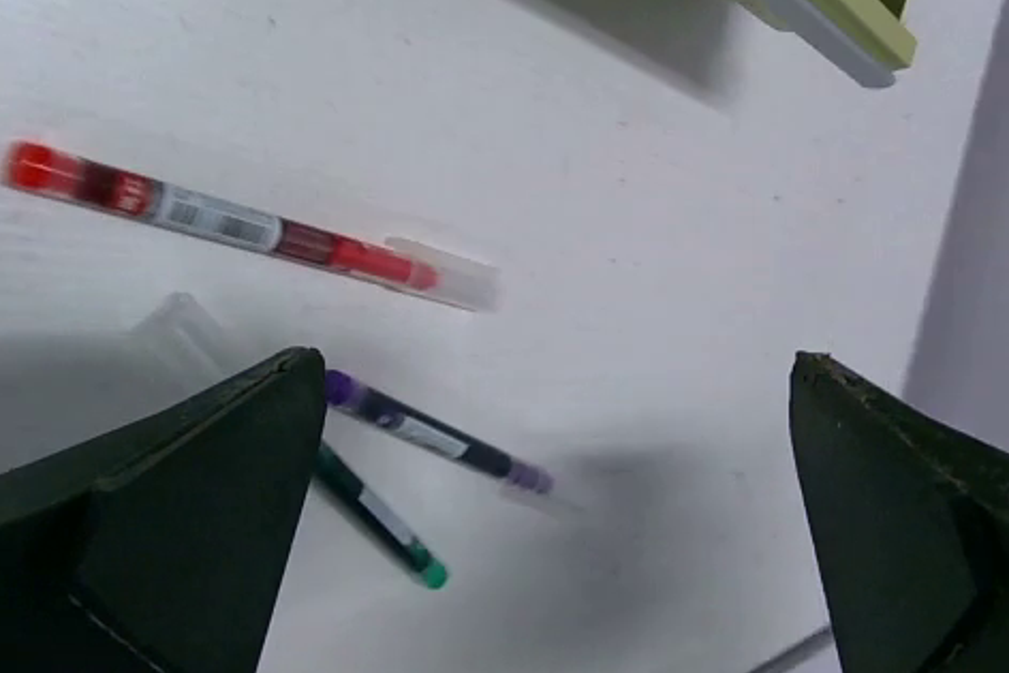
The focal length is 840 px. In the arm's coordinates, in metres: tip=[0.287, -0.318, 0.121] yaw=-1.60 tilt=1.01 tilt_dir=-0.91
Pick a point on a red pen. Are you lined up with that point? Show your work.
Red pen: at (39, 169)
Going straight down, the gripper lands at: (245, 261)
Offset right in the picture ≈ -0.044 m
Offset up in the picture ≈ 0.031 m
Picture right, in the arm's axes = (cos(yaw), sin(yaw)) = (cos(-1.60), sin(-1.60)) = (-0.029, -1.000)
Picture up, in the arm's axes = (-sin(yaw), cos(yaw)) = (1.000, -0.029)
Move = offset right · picture right + offset up · picture up = -0.044 · (-0.029, -1.000) + 0.031 · (1.000, -0.029) = (0.032, 0.043) m
Goal = tip + move = (0.287, -0.318) + (0.032, 0.043) = (0.319, -0.275) m
Length of the move = √(0.032² + 0.043²) = 0.054 m
Lined up (within 0.02 m)? 0.054 ≥ 0.02, so no
